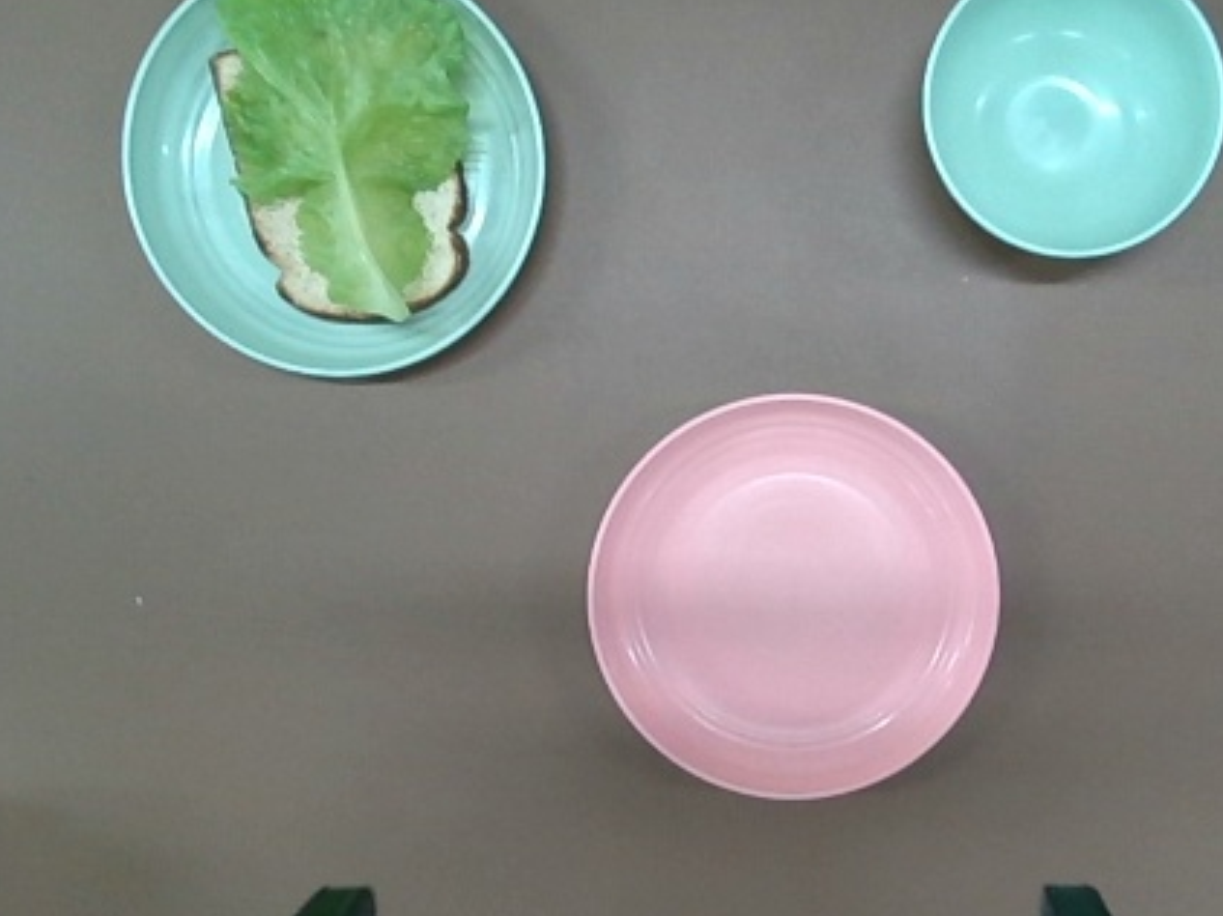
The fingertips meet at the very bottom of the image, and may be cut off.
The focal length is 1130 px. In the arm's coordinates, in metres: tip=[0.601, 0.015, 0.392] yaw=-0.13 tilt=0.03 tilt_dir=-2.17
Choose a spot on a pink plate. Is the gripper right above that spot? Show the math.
Pink plate: pixel (795, 569)
Going straight down, the gripper lands at: (773, 520)
Gap right in the image ≈ 0.009 m
Gap up in the image ≈ -0.025 m
Image right, in the arm's axes = (cos(yaw), sin(yaw)) = (cos(-0.13), sin(-0.13)) = (0.992, -0.130)
Image up, in the arm's axes = (-sin(yaw), cos(yaw)) = (0.130, 0.992)
Move = gap right · image right + gap up · image up = 0.009 · (0.992, -0.130) + (-0.025) · (0.130, 0.992) = (0.006, -0.026) m
New position = tip + move = (0.601, 0.015) + (0.006, -0.026) = (0.607, -0.011) m
Length of the move = √(0.006² + (-0.026)²) = 0.027 m
Lined up (within 0.02 m)? 0.027 ≥ 0.02, so no
